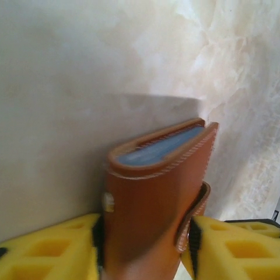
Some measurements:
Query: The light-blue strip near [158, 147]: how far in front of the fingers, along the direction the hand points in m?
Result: 0.012m
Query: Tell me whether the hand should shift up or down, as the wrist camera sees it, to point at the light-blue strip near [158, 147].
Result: up
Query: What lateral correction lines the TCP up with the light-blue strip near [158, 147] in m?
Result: 0.004m to the right
